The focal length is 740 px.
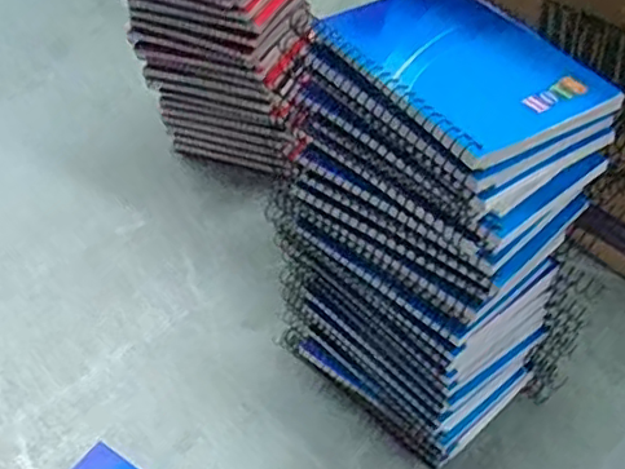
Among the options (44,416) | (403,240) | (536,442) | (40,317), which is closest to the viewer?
(403,240)

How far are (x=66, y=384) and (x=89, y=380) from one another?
0.017 meters

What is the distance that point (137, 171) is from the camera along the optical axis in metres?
0.720

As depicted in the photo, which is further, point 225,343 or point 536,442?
point 225,343

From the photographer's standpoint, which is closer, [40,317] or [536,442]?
[536,442]

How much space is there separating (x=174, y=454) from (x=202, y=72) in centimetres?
32.0

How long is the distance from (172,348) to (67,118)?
34.3 cm

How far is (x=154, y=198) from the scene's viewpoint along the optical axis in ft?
2.258

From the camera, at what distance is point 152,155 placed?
733 millimetres

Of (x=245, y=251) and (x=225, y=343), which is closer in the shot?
(x=225, y=343)

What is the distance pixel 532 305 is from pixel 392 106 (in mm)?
173

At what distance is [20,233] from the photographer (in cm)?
68.7

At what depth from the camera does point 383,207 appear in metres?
0.374

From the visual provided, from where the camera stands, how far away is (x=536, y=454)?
1.566 ft

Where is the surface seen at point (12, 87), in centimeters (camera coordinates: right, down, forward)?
(-33.2, -16.3, 84.3)

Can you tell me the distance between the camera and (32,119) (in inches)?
31.63

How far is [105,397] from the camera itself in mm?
548

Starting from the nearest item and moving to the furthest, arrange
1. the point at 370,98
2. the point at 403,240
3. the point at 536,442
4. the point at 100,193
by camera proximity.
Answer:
the point at 370,98 → the point at 403,240 → the point at 536,442 → the point at 100,193

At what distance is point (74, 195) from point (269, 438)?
334 millimetres

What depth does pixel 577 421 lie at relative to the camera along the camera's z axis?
492mm

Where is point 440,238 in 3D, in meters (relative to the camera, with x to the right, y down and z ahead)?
(0.061, 0.002, 0.351)

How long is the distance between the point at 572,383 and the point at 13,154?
57.8cm

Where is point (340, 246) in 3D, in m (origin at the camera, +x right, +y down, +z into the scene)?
(0.017, 0.007, 0.424)
